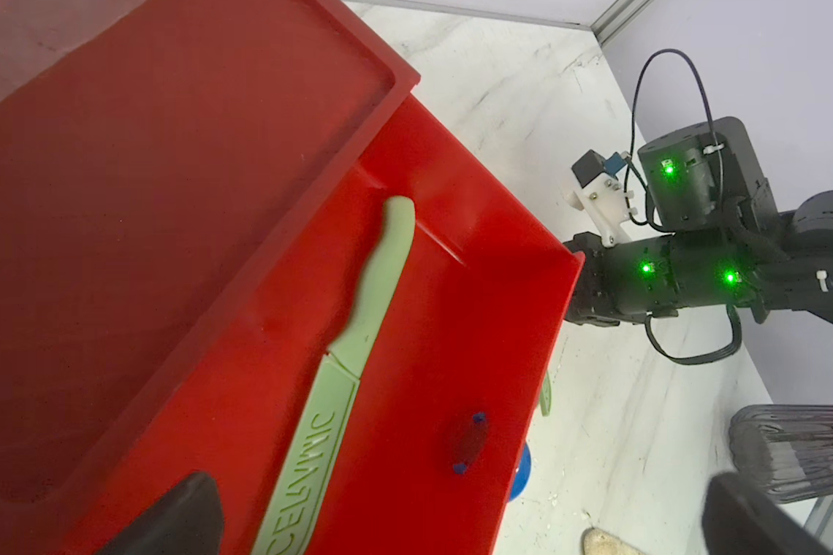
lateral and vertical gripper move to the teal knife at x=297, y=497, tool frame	left by 7 cm, then down by 8 cm
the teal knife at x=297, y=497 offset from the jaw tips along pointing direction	6 cm
